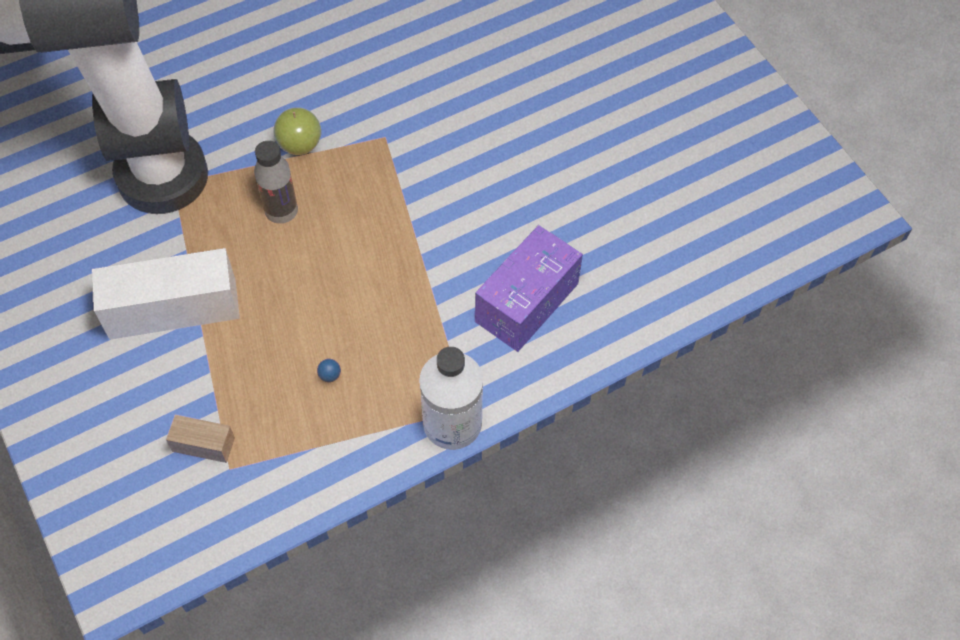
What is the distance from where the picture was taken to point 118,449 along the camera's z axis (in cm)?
143.0

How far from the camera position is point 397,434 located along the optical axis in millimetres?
1442

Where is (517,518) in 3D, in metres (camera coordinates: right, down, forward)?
(0.063, 0.334, 2.087)

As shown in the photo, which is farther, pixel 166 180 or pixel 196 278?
pixel 166 180

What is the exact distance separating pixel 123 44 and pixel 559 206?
58.1cm

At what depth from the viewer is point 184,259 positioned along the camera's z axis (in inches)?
57.92

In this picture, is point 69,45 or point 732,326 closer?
point 69,45

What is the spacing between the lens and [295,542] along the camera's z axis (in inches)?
54.25

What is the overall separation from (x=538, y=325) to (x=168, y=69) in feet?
2.11

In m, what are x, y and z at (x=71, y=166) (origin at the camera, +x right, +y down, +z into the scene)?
(-0.535, -0.201, 1.623)

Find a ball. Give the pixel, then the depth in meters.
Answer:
(328, 370), 1.451 meters

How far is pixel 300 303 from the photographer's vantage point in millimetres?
1525

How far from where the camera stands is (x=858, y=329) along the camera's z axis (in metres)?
2.27

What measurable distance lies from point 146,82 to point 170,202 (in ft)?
0.70

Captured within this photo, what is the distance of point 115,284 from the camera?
145.4 cm

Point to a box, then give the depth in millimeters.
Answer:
[527, 288], 1454 millimeters

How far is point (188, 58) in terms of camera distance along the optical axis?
1712 millimetres

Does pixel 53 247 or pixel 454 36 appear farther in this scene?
pixel 454 36

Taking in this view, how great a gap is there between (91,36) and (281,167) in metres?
0.33
